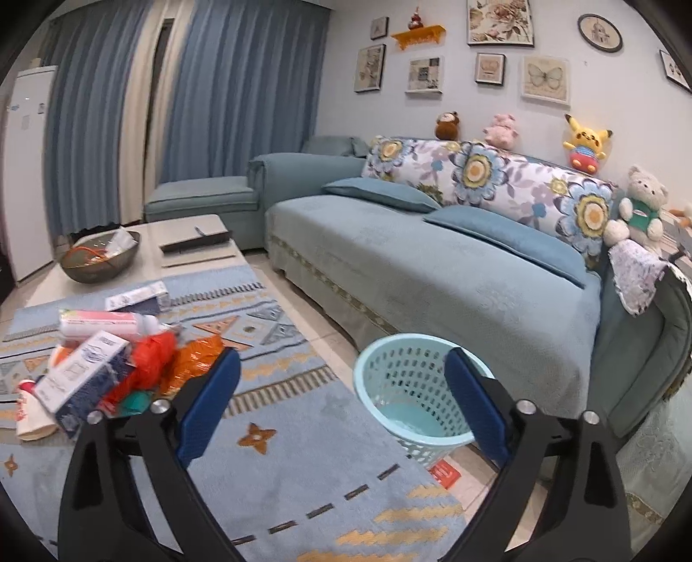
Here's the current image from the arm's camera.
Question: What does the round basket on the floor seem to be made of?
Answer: Light blue plastic

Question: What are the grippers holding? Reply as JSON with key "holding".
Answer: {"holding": null}

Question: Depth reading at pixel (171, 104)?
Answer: 161.0 cm.

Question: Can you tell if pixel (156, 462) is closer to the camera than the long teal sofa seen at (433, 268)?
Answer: Yes.

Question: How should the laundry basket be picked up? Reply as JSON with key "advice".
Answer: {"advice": "Grip it by the rim and lift gently, keeping it upright."}

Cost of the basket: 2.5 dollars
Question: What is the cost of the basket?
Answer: The basket costs 2.5 dollars.

